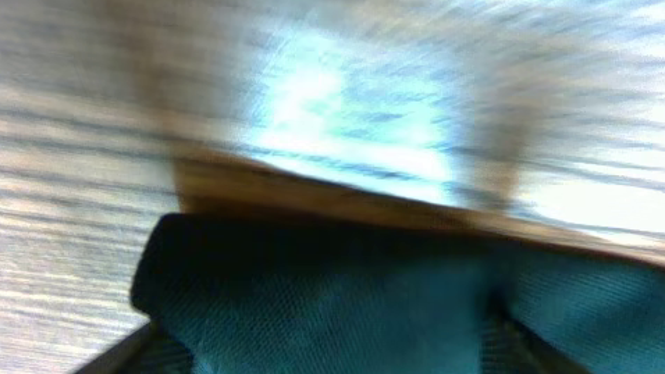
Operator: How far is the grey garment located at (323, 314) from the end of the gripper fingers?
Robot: The grey garment located at (323, 314) is 6 mm away.
